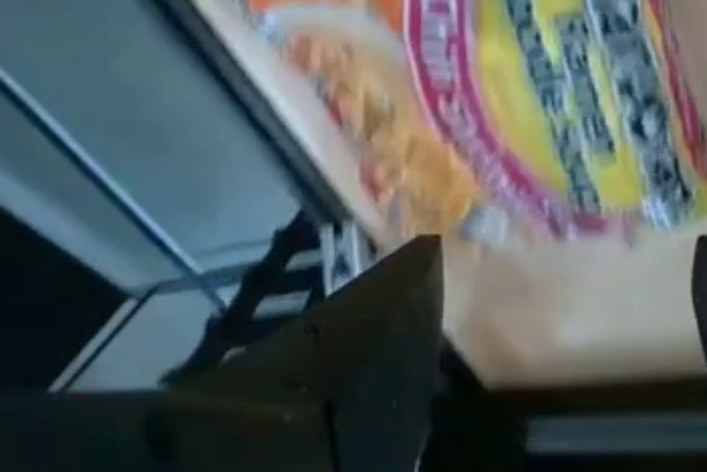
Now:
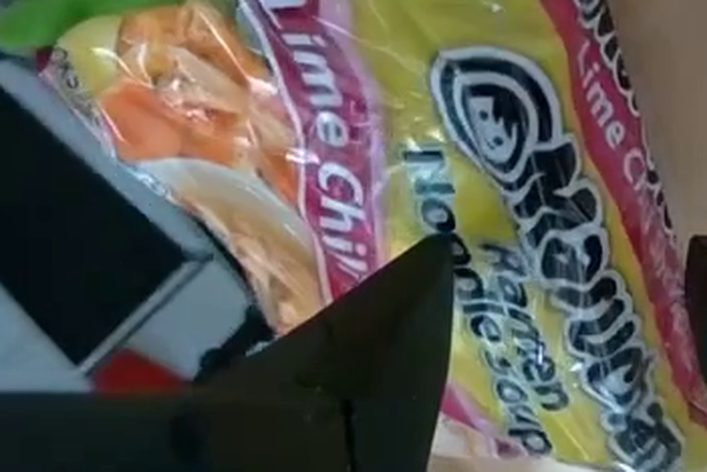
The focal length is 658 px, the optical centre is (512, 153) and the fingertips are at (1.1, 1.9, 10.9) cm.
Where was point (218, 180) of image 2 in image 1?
[333, 20]
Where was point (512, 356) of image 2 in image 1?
[574, 117]
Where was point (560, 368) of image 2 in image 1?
[608, 120]
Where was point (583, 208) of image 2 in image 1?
out of view
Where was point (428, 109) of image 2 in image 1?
out of view
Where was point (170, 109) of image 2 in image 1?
out of view
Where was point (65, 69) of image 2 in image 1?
out of view
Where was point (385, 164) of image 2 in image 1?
out of view
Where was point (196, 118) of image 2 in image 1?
out of view
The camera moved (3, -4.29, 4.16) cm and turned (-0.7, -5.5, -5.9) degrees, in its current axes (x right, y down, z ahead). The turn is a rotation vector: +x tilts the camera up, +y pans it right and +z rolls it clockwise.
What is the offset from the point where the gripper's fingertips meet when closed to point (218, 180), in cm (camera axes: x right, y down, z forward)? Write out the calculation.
Match in image 1: (333, 20)
Lens distortion: small
Corrected for the turn = (333, 20) rotated by (0.7, 5.5, 5.9) degrees = (413, 0)
Disparity in x = 413 - 218 = 195 px
Pixels from centre = 413 - 512 = -99 px
Depth = (focal length * move right - pixels from centre * move ahead) / disparity = (658 * 3 - (-99) * 4.16) / 195 = (1974 - (-411.84)) / 195 = 2385.84 / 195 = 12.2 cm
Right of the camera = (x - centre x) * depth / focal length = (218 - 512) * 12.2 / 658 = -5.5 cm
Down from the camera = (y - centre y) * depth / focal length = (180 - 153) * 12.2 / 658 = 0.5 cm
From the fingertips = (right, down, depth) - fingertips = (-5.5, 0.5, 12.2) - (1.1, 1.9, 10.9) = (-6.6, -1.4, 1.3) cm
If I closed now, would that point be between the fingertips? no
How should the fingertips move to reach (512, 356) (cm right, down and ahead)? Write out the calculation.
Match in image 1: (574, 117)
Lens distortion: small
Corrected for the turn = (574, 117) rotated by (0.7, 5.5, 5.9) degrees = (642, 118)
Disparity in y = 118 - 356 = -238 px
Pixels from centre = 118 - 153 = -35 px
Depth = (focal length * move down - pixels from centre * move ahead) / disparity = (658 * (-4.29) - (-35) * 4.16) / (-238) = (-2822.82 - (-145.6)) / (-238) = -2677.22 / (-238) = 11.2 cm
Right of the camera = (x - centre x) * depth / focal length = (512 - 512) * 11.2 / 658 = 0.0 cm
Down from the camera = (y - centre y) * depth / focal length = (356 - 153) * 11.2 / 658 = 3.5 cm
From the fingertips = (right, down, depth) - fingertips = (0.0, 3.5, 11.2) - (1.1, 1.9, 10.9) = (-1.1, 1.6, 0.3) cm
If I closed now, would that point be between the fingertips? maybe
